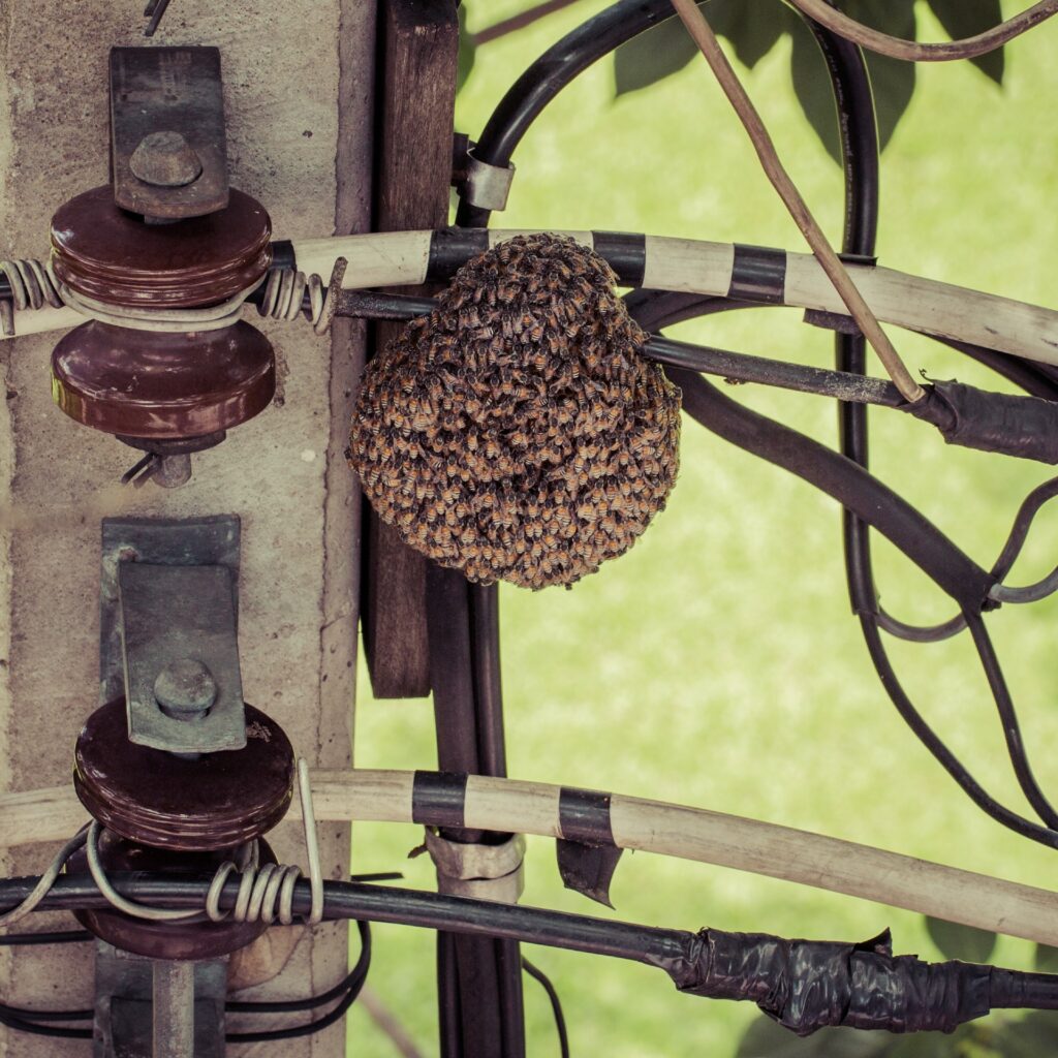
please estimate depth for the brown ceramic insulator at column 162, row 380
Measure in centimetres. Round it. 78cm.
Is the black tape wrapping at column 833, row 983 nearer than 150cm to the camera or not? Yes.
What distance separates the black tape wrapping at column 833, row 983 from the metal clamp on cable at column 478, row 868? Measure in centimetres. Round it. 16cm.
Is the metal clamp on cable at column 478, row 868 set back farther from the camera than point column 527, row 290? Yes.
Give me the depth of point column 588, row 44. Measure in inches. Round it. 35in.
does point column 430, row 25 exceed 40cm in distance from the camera Yes.
